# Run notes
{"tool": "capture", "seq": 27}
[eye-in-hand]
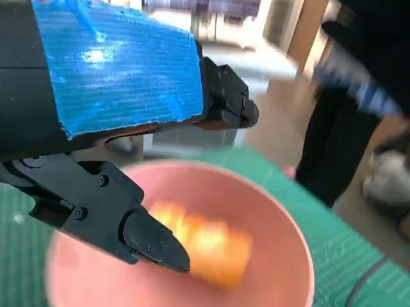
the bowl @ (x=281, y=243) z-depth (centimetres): 24.0
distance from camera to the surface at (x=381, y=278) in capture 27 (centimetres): 30.8
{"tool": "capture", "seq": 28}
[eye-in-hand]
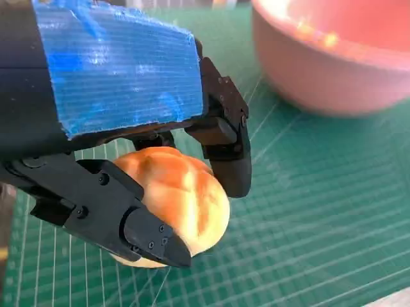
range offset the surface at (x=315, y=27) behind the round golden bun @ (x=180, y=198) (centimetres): 19.6
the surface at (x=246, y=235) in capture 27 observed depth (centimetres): 27.0
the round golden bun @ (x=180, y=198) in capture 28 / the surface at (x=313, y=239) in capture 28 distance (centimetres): 12.6
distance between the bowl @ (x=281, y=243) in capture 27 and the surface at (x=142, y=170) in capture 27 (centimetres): 15.6
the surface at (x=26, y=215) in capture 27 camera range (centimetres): 31.1
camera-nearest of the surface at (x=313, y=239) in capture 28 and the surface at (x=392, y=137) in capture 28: surface at (x=313, y=239) in capture 28
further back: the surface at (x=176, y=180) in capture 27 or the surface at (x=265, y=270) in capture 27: surface at (x=176, y=180) in capture 27
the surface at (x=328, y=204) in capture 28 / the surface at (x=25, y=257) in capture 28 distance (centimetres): 22.8
